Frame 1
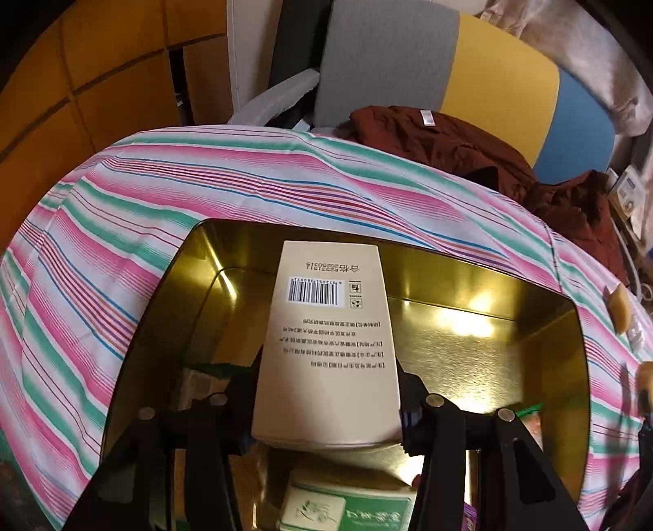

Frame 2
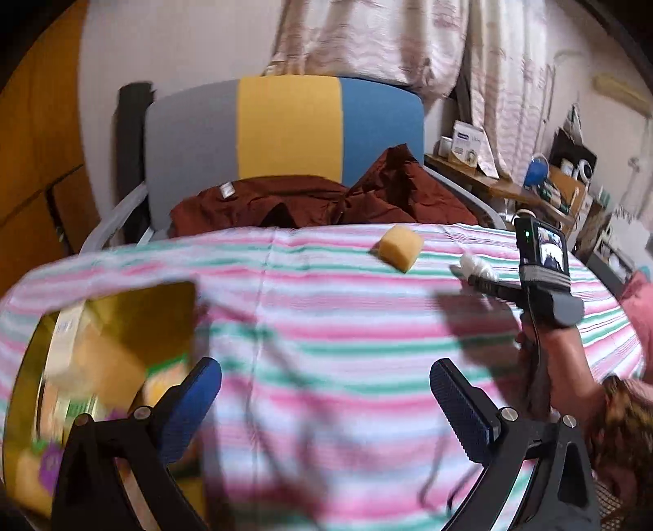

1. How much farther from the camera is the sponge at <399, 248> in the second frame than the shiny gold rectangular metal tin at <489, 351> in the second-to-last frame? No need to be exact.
194mm
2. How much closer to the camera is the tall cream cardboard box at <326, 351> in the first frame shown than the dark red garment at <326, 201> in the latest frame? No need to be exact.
758mm
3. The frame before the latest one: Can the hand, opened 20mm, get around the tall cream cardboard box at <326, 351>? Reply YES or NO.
NO
